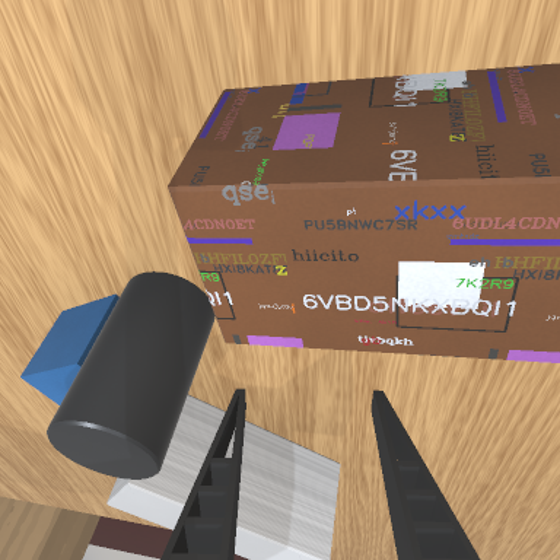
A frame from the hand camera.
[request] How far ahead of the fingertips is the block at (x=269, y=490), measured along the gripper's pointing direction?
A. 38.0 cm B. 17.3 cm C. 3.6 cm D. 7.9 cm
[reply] C.
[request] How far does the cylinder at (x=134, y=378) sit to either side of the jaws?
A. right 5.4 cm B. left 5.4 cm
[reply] B.
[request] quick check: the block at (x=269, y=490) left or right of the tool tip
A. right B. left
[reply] B.
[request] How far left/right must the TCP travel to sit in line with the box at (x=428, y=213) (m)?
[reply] right 0.017 m
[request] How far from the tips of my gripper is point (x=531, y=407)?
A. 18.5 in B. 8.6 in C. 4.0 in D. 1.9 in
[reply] C.
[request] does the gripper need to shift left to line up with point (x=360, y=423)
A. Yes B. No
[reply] B.
